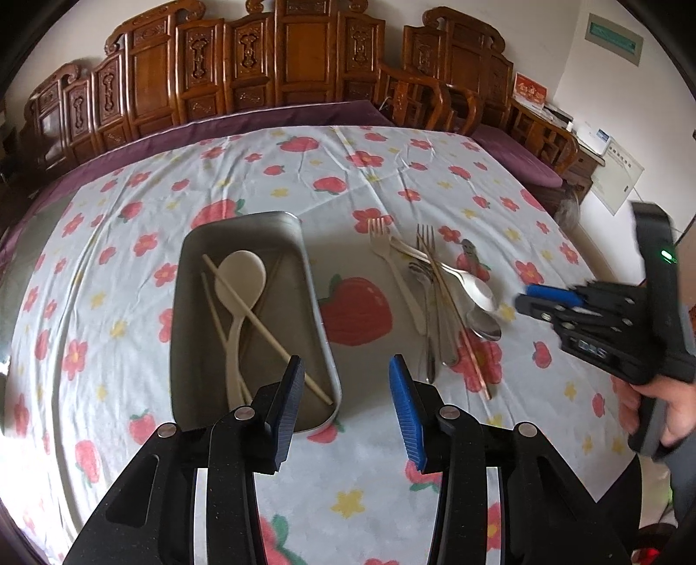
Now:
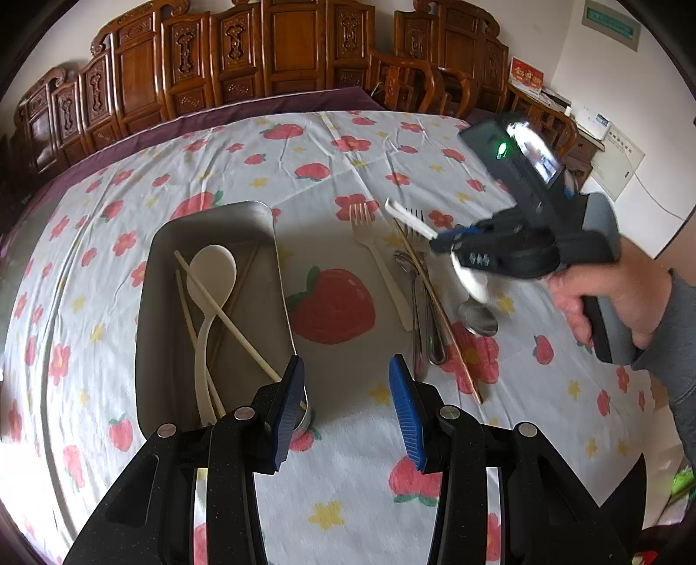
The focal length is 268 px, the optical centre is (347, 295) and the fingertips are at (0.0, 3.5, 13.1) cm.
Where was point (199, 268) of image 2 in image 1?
[229, 272]
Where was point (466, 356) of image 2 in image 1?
[473, 358]
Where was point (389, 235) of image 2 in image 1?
[403, 248]
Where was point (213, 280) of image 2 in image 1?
[243, 283]
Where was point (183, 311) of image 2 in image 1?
[211, 312]
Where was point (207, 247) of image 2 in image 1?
[236, 252]
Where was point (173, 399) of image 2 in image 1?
[200, 395]
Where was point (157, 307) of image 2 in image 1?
[186, 306]
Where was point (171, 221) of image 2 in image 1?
[200, 226]
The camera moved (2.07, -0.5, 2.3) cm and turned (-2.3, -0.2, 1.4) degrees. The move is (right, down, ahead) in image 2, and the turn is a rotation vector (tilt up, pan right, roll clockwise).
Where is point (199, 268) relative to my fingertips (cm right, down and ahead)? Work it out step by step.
In image 1: (229, 272)
Lens distortion: too large to triangulate
Depth by eye ≈ 22.1 cm
Right of the camera ≈ -13.7 cm
Down from the camera ≈ -2.5 cm
From the fingertips = (right, down, depth) - fingertips = (-13.7, -2.5, 22.1) - (0.0, 3.5, 13.1) = (-13.7, -6.0, 9.0) cm
Would closing now pinch that exact spot? no
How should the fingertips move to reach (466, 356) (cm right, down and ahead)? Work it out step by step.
In image 1: (473, 358)
Lens distortion: too large to triangulate
Depth by eye ≈ 22.5 cm
Right of the camera ≈ 11.0 cm
Down from the camera ≈ 5.6 cm
From the fingertips = (right, down, depth) - fingertips = (11.0, 5.6, 22.5) - (0.0, 3.5, 13.1) = (11.0, 2.1, 9.4) cm
Would closing now pinch that exact spot? no
